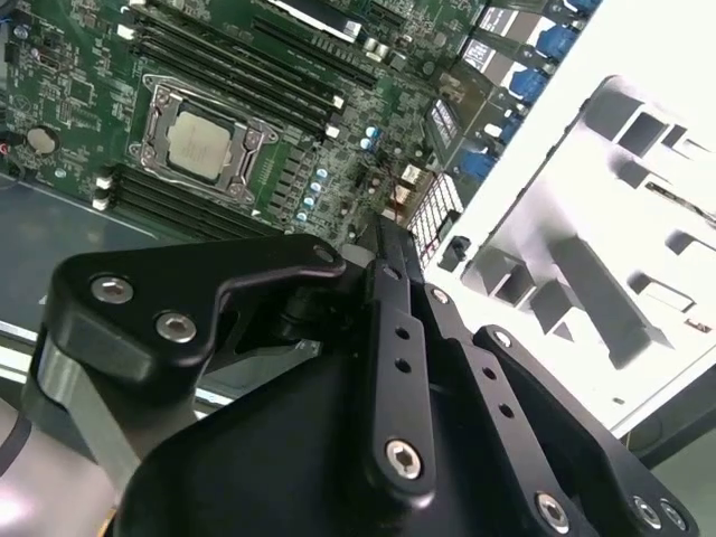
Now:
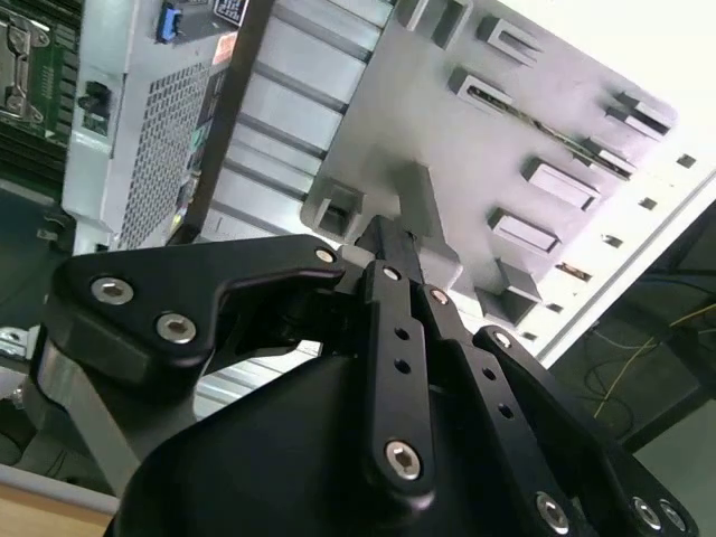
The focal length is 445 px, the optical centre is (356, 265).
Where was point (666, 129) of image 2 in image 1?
out of view
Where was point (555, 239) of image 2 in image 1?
[692, 302]
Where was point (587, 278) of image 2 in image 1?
[707, 330]
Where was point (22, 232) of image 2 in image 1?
hidden
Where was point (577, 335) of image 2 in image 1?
[692, 380]
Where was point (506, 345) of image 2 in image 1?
on the gripper
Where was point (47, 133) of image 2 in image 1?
[253, 212]
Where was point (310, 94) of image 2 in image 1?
hidden
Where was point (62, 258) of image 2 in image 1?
hidden
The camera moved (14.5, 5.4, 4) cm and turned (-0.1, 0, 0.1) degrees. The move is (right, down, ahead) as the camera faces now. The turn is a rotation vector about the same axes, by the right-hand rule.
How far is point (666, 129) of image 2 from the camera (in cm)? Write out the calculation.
In image 1: out of view, so can't triangulate
Depth ≈ 29.8 cm
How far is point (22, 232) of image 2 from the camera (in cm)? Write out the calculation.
In image 1: hidden, so can't triangulate
Depth ≈ 31.8 cm
